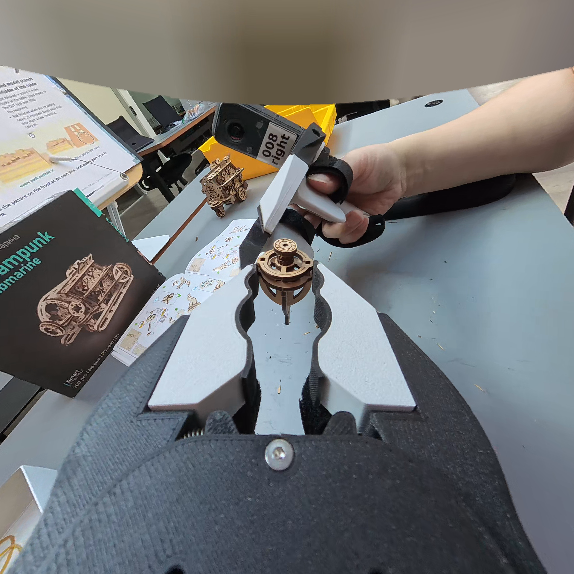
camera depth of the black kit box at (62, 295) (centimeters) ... 28.2
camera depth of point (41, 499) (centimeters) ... 18.4
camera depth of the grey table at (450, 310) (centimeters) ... 20.6
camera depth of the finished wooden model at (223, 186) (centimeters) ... 47.3
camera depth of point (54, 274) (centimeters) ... 27.6
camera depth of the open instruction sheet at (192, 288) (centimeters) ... 34.1
